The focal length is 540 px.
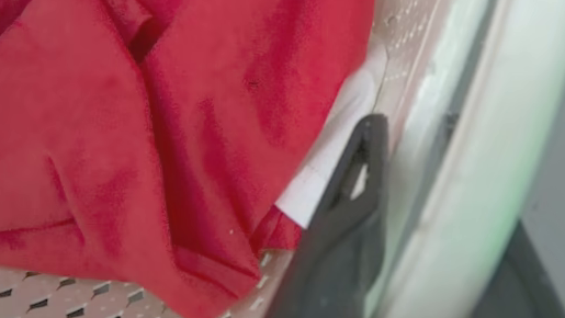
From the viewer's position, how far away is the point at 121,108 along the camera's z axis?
0.195m

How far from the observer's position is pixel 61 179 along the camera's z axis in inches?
7.63

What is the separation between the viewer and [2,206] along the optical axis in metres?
0.203

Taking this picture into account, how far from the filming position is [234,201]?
0.206 meters

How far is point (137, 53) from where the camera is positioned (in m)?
0.221

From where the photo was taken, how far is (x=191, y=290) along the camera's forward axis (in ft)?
0.631

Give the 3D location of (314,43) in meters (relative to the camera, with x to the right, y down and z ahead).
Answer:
(0.012, -0.045, 0.208)

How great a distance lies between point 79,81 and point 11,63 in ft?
0.096

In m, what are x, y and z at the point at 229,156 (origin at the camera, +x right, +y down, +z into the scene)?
(-0.018, -0.001, 0.205)

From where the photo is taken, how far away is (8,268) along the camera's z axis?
216 millimetres

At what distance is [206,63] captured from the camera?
0.668 ft

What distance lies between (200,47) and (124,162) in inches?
1.89

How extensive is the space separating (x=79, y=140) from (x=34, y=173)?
0.059 feet

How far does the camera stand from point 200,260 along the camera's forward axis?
200 millimetres

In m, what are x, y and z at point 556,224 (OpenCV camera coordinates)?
(0.177, 0.045, 0.332)
